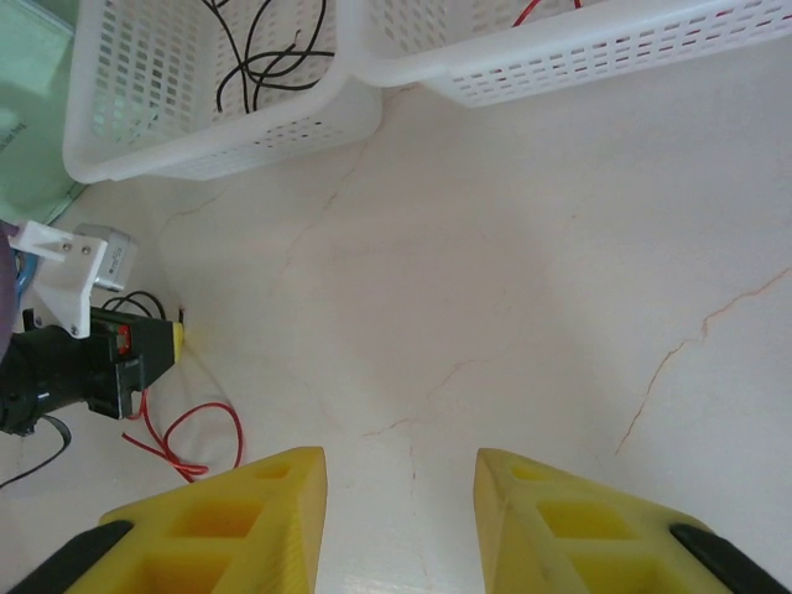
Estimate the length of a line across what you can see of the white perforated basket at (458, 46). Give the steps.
Actual size ≈ 20.4 cm
Opposite edges: (344, 53), (714, 53)
Size in pixels = 714 - 344 = 370 px
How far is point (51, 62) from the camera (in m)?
0.41
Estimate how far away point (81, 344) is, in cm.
33.3
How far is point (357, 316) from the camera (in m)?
0.35
